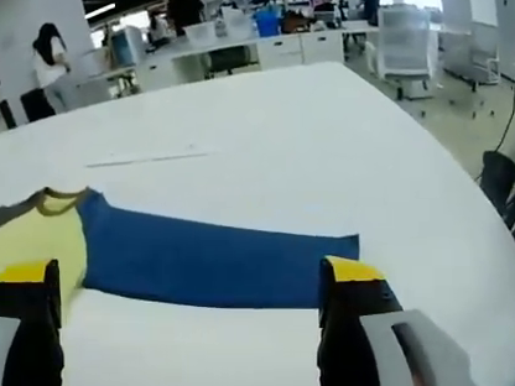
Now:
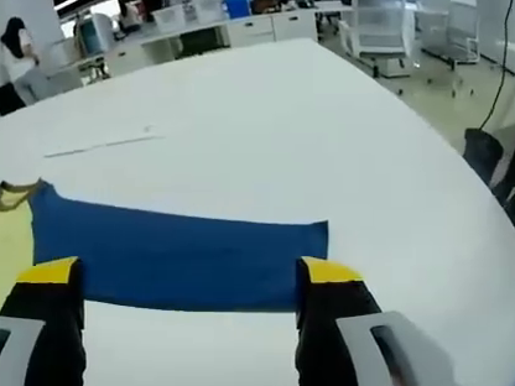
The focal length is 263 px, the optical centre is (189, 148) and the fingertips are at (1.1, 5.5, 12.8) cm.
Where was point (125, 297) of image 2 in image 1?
[172, 296]
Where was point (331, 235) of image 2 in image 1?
[362, 247]
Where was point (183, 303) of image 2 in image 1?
[227, 302]
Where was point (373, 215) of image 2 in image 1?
[395, 230]
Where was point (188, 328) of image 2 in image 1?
[230, 323]
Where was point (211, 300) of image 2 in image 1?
[252, 299]
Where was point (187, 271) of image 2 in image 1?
[232, 275]
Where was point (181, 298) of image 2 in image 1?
[224, 298]
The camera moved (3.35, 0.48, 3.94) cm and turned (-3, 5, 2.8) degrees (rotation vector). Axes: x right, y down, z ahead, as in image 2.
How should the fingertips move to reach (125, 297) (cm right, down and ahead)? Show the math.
Same point in image 1: (172, 296)
Lens distortion: too large to triangulate
Depth ~ 20.4 cm
Right of the camera ~ -5.7 cm
Down from the camera ~ 13.5 cm
Offset = (right, down, depth) - fingertips = (-5.7, 13.5, 20.4) - (1.1, 5.5, 12.8) = (-6.8, 8.0, 7.6) cm
Would the fingertips close on that exact spot? no
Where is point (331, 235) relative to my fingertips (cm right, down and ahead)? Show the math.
Same point in image 1: (362, 247)
Lens distortion: too large to triangulate
Depth ~ 20.3 cm
Right of the camera ~ 12.9 cm
Down from the camera ~ 7.9 cm
Offset = (right, down, depth) - fingertips = (12.9, 7.9, 20.3) - (1.1, 5.5, 12.8) = (11.8, 2.4, 7.5) cm
Would the fingertips close on that exact spot? no
